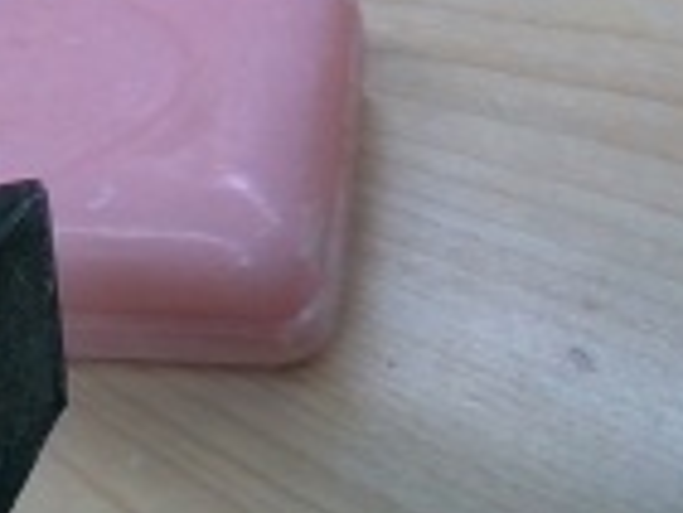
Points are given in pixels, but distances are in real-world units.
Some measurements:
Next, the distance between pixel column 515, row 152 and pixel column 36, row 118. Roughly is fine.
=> Approximately 65 mm.
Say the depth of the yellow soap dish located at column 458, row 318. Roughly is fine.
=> I don't see any yellow soap dish in this image.
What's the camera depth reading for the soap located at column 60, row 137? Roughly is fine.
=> Approximately 125 mm.
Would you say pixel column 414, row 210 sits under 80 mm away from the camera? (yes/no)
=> No.
